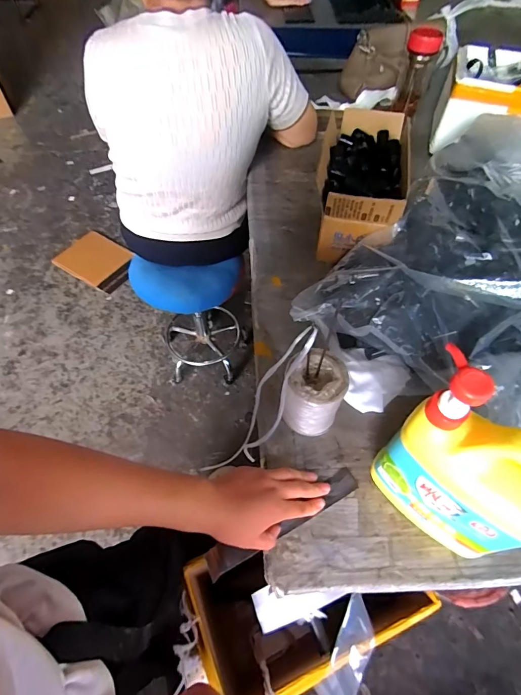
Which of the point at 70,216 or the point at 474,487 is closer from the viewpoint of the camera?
the point at 474,487

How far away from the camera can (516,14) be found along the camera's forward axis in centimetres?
149.9

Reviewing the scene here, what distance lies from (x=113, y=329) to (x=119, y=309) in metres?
0.102

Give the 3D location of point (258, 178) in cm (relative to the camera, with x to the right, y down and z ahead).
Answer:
(-0.4, -38.7, 87.1)

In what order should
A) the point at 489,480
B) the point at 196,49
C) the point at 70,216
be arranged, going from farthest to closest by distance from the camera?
1. the point at 70,216
2. the point at 196,49
3. the point at 489,480

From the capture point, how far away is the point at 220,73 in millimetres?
697

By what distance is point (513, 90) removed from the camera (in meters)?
0.794

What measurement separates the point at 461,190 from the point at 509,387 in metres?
0.400

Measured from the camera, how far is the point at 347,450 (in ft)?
1.716

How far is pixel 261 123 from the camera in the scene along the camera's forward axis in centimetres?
80.8

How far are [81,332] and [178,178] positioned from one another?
1.022 m

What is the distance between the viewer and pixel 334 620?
0.773 m

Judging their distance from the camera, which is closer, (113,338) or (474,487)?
(474,487)

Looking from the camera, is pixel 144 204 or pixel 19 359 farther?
pixel 19 359

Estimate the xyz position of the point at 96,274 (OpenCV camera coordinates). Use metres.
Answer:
(-0.766, -0.339, 1.772)

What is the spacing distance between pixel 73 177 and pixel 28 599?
7.478ft

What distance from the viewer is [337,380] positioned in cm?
45.9

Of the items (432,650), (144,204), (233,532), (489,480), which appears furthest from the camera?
(432,650)

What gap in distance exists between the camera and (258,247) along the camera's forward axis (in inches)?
29.68

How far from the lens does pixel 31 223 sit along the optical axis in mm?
1918

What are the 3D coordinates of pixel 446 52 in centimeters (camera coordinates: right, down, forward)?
(52.5, -83.1, 107.0)

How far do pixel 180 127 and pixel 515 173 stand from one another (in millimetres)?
629

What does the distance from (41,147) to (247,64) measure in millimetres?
2174
